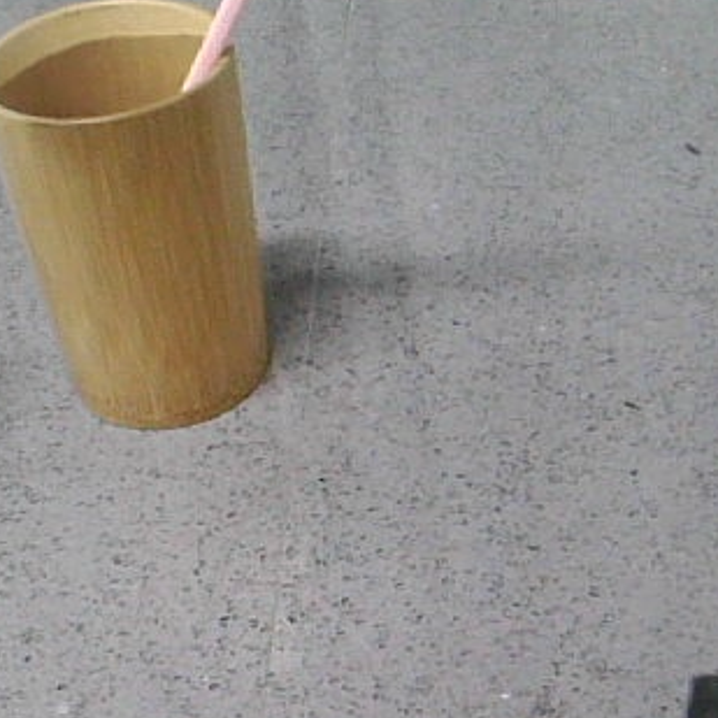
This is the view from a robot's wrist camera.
**Question:** Which image direction, left or right, takes a centred tool toward the bamboo holder at (126,170)?
**Answer:** left

**Question:** If the image is split into two equal columns numbered 0 and 1 from the right, which holds the bamboo holder at (126,170), column 0 or column 1?
**Answer:** column 1

